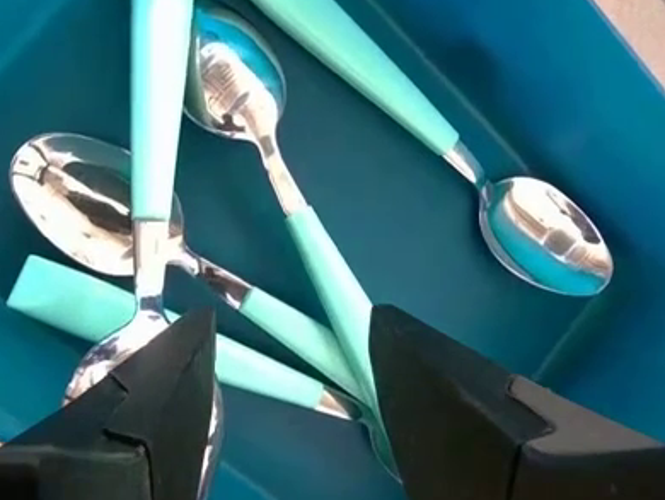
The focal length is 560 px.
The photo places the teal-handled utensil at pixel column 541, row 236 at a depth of 8.3 inches.
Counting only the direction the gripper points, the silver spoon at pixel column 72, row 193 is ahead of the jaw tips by 2.4 inches.
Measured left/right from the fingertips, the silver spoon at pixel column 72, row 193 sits 2.5 inches to the left.
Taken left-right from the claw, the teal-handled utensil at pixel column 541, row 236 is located 3.9 inches to the right.
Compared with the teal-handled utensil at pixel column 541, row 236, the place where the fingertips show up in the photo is lower.
